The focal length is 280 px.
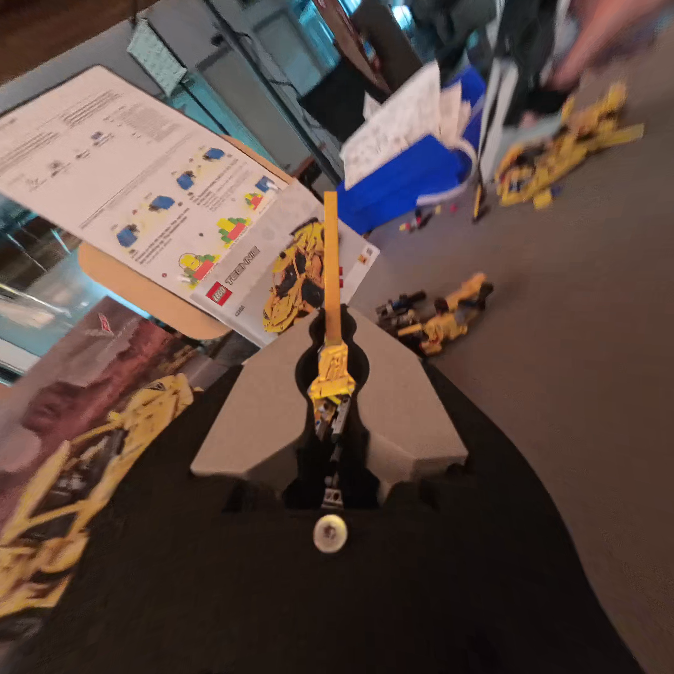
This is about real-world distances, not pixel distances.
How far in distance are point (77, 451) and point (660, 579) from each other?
48.8cm

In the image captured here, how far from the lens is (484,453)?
0.068 m

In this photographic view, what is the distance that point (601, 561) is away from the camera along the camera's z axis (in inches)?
5.09

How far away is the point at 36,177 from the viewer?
40.9 cm

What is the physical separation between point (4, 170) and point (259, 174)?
353mm

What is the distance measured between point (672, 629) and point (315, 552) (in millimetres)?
163

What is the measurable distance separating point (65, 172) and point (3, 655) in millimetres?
576

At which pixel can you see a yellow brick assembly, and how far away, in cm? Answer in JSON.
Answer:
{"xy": [331, 375], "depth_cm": 24.6}

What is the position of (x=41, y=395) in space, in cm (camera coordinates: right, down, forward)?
(-33.8, 6.7, 32.4)

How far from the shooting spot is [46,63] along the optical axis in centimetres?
275.6

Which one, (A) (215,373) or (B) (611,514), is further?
(A) (215,373)

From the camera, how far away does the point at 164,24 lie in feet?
11.126

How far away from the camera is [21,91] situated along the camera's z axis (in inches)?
104.74

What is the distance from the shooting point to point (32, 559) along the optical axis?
294 mm

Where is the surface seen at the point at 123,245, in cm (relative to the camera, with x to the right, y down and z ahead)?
(-31.0, -13.3, 41.0)

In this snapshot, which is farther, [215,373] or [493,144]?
[215,373]

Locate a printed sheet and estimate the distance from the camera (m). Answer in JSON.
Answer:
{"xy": [127, 160], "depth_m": 0.449}

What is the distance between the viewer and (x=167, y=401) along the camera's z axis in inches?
15.61

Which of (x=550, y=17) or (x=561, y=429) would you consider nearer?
(x=561, y=429)

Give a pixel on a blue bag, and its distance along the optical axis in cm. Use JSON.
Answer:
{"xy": [404, 178], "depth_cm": 48.4}

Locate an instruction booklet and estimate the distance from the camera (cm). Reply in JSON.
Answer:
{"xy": [291, 277], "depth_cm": 44.1}
